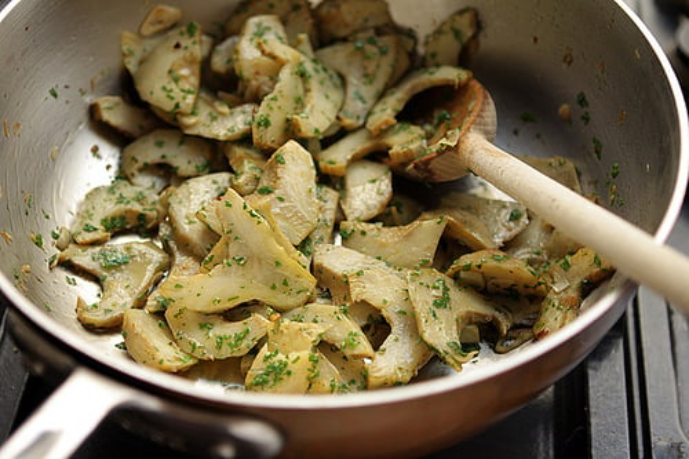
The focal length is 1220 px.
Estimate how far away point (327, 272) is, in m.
0.45
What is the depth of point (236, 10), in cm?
52.8
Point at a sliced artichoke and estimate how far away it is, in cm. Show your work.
Position in the image: (243, 268)
Endpoints: (160, 287), (291, 257)
Apparent span = sqrt((291 - 160)**2 + (287 - 257)**2) = 134 px
Actual span ~ 4.8 cm
Distance from the camera = focal length * actual span / apparent span = 1220 * 4.8 / 134 = 43.7 cm
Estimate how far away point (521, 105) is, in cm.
52.2
